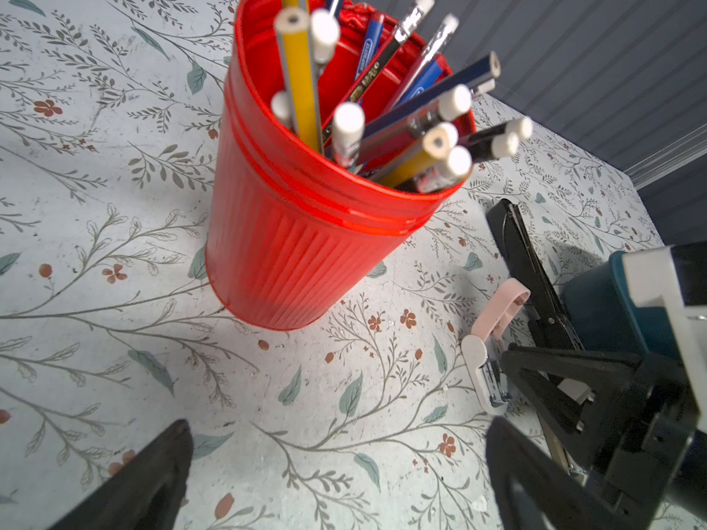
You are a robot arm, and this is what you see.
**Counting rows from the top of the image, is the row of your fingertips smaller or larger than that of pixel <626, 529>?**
The row number is smaller for the fingertips.

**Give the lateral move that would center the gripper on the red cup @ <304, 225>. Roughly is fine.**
I'd say 1 cm left.

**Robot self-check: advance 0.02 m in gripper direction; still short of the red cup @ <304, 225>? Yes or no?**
yes

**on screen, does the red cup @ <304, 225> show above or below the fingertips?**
In the picture, the red cup @ <304, 225> is above the fingertips.

